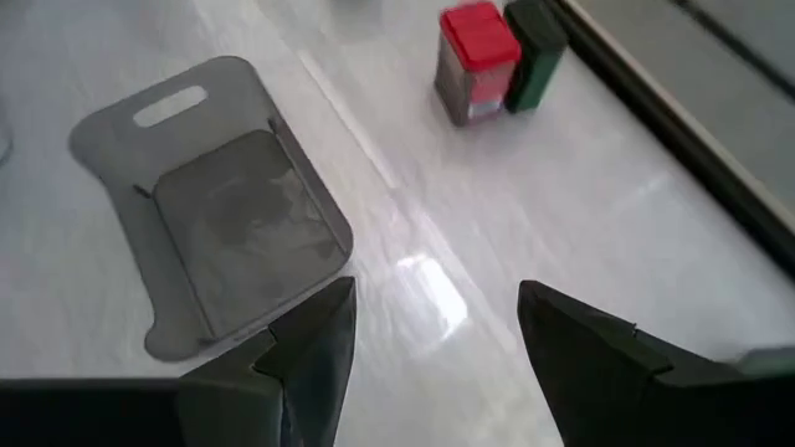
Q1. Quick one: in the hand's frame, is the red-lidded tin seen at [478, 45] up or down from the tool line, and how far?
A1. up 0.077 m

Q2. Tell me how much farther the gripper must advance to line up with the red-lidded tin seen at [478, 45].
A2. 0.245 m

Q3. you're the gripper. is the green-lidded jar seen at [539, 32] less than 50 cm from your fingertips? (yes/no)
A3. yes

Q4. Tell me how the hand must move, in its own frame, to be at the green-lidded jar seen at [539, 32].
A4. right 0.099 m / up 0.087 m / forward 0.250 m

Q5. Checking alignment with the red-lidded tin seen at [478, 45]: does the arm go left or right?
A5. right

